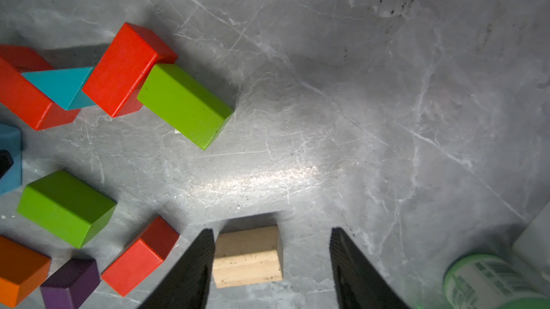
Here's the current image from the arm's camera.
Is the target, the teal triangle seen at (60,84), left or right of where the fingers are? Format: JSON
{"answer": "left"}
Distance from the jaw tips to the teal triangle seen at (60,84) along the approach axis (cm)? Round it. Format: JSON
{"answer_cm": 8}
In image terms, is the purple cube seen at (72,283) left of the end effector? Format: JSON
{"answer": true}
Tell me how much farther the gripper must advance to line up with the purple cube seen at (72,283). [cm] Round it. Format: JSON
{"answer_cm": 5}
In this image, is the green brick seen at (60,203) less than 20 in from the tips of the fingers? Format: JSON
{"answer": true}
